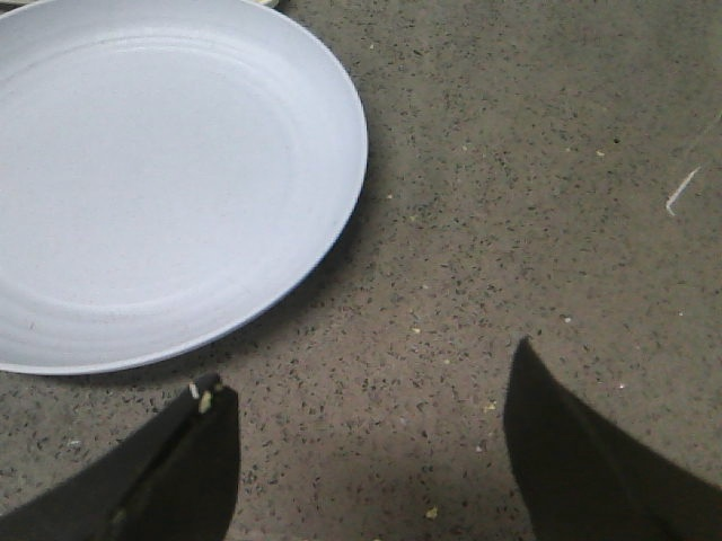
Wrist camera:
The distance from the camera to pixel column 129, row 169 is 28 cm.
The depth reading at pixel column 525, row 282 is 26 cm.
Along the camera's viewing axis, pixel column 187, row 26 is 32 cm out.
